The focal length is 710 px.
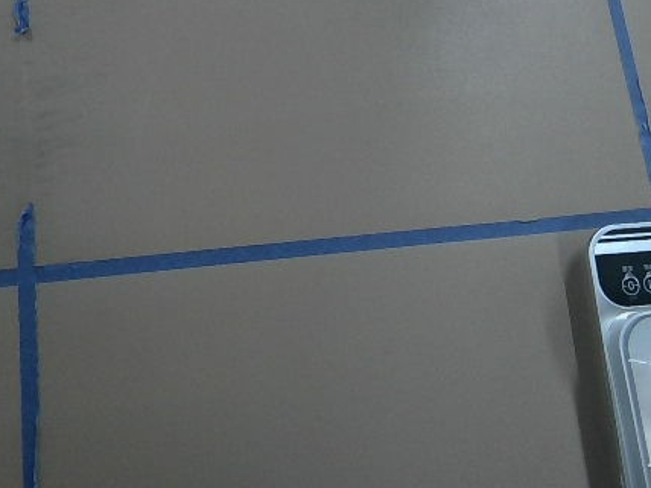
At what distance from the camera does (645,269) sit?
0.434 metres

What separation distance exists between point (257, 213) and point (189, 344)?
0.086m

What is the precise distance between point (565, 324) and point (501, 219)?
0.076 m

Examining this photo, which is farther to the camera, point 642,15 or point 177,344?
point 642,15

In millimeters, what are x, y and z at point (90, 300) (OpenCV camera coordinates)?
(-134, 32, 411)

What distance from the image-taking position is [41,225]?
0.415m

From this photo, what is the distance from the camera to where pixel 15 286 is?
408 mm

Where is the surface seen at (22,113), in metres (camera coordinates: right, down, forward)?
(-0.180, -0.078, 0.423)

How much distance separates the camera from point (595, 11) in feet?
1.581

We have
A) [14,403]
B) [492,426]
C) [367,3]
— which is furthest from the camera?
[367,3]

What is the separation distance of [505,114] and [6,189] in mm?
312

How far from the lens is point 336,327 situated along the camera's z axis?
42.5 centimetres

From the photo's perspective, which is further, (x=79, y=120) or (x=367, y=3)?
(x=367, y=3)

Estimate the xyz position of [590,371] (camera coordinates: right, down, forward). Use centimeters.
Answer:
(16.5, 7.9, 43.9)

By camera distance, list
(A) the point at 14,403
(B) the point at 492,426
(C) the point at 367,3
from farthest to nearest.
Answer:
(C) the point at 367,3 → (B) the point at 492,426 → (A) the point at 14,403

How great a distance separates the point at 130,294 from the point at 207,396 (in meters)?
0.074

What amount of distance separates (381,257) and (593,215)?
0.477ft

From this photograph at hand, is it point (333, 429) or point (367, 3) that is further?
point (367, 3)

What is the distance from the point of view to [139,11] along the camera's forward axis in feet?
1.451

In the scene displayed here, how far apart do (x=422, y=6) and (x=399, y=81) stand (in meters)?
0.057

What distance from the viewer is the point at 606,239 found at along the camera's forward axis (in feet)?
1.430

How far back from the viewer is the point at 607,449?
1.419 ft

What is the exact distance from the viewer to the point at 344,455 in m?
0.414
